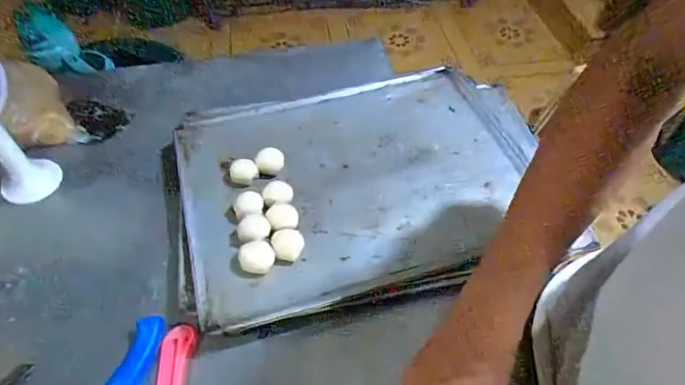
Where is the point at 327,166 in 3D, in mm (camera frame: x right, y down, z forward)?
(-21, -36, 614)

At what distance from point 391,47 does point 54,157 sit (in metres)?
1.722

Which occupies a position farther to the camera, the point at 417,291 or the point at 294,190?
the point at 294,190

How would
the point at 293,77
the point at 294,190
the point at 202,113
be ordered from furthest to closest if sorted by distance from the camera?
1. the point at 293,77
2. the point at 202,113
3. the point at 294,190

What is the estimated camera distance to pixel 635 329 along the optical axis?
34.0cm

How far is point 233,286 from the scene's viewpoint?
19.72 inches

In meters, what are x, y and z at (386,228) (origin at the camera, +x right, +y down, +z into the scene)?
(0.055, 0.045, 0.553)

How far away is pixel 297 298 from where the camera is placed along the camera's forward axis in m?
0.491

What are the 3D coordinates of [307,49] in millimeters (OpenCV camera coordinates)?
(-66, -267, 823)

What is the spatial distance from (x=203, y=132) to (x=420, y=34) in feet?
5.981

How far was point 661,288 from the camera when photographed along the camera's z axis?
12.74 inches

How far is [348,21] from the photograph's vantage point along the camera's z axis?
2.133 meters

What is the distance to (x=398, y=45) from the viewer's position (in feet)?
6.972

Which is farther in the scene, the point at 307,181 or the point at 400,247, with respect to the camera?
the point at 307,181

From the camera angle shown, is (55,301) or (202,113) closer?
(55,301)

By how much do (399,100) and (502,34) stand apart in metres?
1.739

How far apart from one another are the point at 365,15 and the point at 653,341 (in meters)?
1.977

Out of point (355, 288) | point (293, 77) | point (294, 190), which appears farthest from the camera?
point (293, 77)

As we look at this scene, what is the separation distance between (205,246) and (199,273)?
0.034 meters

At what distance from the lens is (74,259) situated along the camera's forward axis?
0.730 m

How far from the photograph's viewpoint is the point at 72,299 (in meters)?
0.548

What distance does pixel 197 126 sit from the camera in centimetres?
64.0

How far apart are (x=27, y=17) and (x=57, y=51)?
0.248 ft
